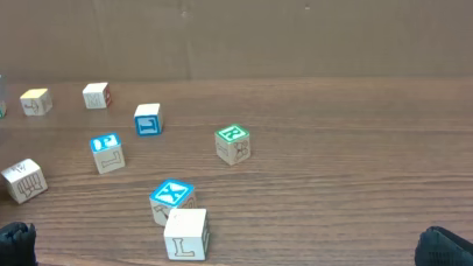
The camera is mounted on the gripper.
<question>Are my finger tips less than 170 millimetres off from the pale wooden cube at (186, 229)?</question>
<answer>no</answer>
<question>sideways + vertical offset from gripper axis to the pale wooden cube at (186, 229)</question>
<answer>40 millimetres to the left; 142 millimetres down</answer>
